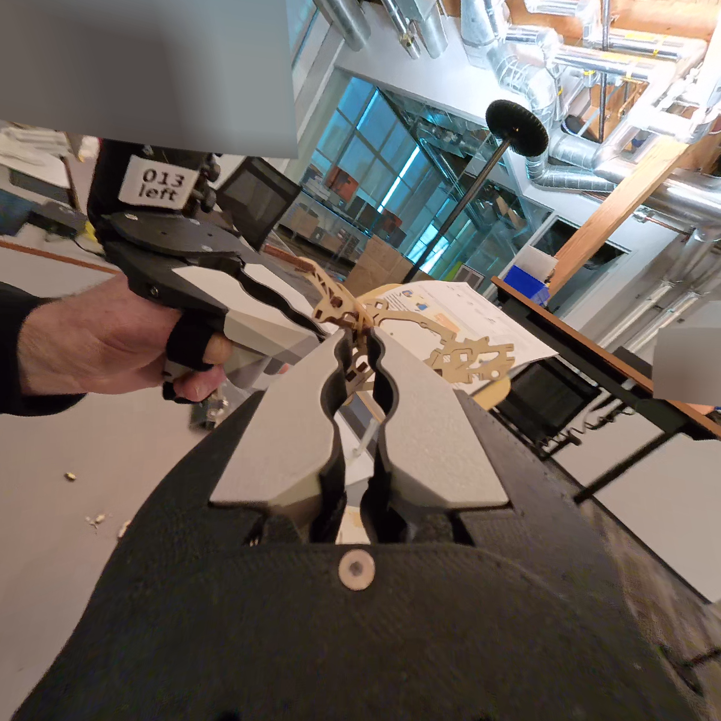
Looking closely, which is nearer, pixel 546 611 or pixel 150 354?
pixel 546 611

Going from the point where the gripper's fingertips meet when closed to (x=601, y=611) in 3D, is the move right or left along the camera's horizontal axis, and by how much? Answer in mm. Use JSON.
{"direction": "right", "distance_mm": 38}

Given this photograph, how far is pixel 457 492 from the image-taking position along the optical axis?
0.215ft

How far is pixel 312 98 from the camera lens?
436.2 centimetres

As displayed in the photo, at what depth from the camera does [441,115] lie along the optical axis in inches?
165.80

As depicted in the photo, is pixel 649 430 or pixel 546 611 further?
pixel 649 430

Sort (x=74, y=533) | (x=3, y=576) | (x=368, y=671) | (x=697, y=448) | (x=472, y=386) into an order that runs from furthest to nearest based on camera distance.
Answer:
(x=697, y=448) → (x=472, y=386) → (x=74, y=533) → (x=3, y=576) → (x=368, y=671)

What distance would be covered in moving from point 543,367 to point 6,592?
252.0 cm

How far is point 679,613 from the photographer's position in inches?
104.74

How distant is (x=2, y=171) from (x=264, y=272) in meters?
0.95

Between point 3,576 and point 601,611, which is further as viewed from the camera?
point 3,576

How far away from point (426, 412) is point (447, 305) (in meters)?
0.59

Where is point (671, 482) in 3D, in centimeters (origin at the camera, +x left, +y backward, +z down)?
(-340.3, -331.2, 133.4)

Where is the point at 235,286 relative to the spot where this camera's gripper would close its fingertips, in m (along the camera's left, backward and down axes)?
(0.070, -0.015, -0.026)

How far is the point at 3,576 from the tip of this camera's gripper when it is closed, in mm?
358

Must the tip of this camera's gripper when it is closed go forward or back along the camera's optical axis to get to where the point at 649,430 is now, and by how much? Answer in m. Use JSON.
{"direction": "forward", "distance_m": 3.178}

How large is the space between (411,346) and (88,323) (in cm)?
46.3

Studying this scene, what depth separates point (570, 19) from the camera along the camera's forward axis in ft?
8.23

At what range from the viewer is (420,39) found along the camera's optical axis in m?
3.39

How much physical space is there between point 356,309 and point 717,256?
14.217 feet

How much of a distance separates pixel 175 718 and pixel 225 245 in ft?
0.70

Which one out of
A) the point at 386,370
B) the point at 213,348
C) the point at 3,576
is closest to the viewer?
the point at 386,370

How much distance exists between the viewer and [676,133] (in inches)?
75.90

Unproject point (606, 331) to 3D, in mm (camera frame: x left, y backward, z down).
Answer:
(-3027, -3725, -363)

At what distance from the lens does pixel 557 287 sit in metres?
2.52

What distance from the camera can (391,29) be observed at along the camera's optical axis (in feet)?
12.14

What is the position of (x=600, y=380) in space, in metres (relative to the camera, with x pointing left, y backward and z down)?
(-1.151, -1.449, 0.096)
